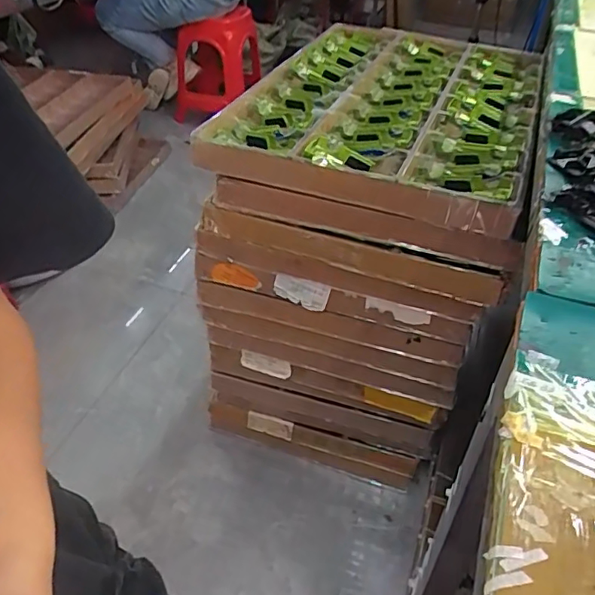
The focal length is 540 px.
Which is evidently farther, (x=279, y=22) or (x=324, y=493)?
(x=279, y=22)

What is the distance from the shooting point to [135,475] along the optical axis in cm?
112.6

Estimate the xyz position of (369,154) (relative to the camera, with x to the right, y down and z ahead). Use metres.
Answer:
(0.102, -0.202, 0.763)

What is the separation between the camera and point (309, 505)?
1116mm

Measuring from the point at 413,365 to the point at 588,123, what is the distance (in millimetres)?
457

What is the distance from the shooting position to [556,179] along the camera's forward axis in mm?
477

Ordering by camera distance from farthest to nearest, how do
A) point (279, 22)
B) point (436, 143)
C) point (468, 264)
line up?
point (279, 22) → point (436, 143) → point (468, 264)

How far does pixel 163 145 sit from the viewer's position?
2105 millimetres

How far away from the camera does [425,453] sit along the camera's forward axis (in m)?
1.04

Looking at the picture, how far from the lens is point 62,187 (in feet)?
0.84

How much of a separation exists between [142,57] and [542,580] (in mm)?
2379

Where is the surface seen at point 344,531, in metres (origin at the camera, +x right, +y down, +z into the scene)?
(0.094, 0.467, 1.077)

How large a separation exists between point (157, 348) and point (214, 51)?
1335 mm

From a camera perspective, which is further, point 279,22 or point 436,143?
point 279,22

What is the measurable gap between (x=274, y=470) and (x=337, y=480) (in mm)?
137

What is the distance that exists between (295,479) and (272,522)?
0.353 feet

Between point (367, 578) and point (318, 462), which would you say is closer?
point (367, 578)

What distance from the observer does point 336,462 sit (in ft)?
3.71

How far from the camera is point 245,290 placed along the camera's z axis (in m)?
0.90

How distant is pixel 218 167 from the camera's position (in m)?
0.76

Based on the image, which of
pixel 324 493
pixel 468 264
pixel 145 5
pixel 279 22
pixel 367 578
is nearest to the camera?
pixel 468 264

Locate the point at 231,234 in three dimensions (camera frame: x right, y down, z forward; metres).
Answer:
(-0.101, -0.096, 0.826)

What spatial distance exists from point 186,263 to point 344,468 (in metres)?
1.46
